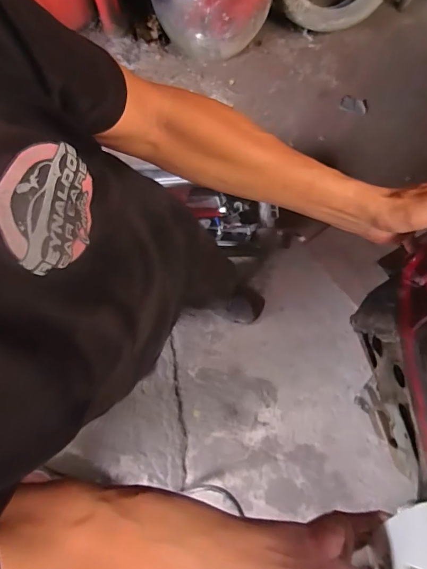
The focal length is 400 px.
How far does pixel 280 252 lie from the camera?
142.4 centimetres

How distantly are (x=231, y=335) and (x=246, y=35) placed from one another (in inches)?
43.21

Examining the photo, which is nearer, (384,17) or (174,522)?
(174,522)

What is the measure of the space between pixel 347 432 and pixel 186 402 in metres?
0.518

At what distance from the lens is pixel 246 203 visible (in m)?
1.323

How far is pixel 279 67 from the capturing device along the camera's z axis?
5.030 ft

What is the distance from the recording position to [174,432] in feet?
4.548

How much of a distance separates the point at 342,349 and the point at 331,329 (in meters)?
0.073

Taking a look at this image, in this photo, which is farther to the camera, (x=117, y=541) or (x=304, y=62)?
(x=304, y=62)

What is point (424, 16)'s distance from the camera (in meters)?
1.528

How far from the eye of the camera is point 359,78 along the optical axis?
1563mm

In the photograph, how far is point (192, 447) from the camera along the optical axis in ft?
4.627

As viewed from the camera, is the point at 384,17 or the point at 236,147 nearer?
the point at 236,147

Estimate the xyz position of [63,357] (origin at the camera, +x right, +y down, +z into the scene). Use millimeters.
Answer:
(-103, 44, 304)

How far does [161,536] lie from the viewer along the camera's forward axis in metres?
0.425

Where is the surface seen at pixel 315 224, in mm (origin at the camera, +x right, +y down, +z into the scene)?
(369, -227, 1377)

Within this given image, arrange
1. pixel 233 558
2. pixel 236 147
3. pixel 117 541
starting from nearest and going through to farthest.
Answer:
1. pixel 236 147
2. pixel 117 541
3. pixel 233 558

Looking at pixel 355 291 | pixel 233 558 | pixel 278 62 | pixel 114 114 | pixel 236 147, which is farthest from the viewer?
pixel 278 62

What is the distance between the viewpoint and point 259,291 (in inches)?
55.66

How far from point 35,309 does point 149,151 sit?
0.652 ft

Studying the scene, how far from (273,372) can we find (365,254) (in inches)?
19.85

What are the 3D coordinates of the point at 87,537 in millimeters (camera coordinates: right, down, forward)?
(-101, 198, 395)

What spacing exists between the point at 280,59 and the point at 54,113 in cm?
159.9
